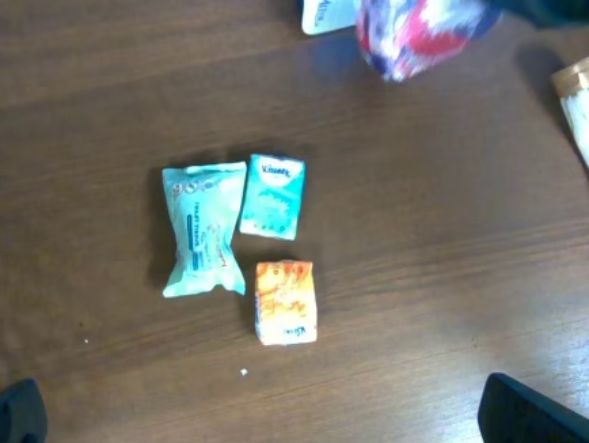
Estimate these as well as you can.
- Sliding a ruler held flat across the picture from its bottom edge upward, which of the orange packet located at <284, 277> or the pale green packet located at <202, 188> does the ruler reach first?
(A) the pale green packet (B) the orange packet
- B
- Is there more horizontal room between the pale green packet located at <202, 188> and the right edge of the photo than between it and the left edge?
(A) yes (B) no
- A
